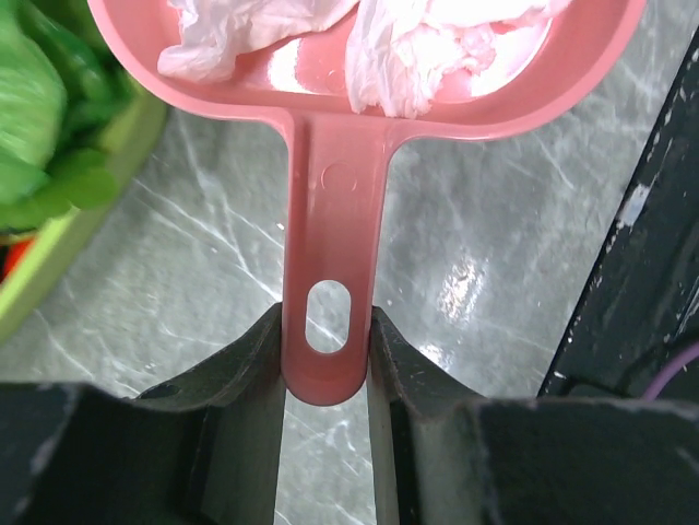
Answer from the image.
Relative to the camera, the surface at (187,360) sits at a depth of 309 mm.
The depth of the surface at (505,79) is 128 mm.
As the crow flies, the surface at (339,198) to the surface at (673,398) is 294 mm.
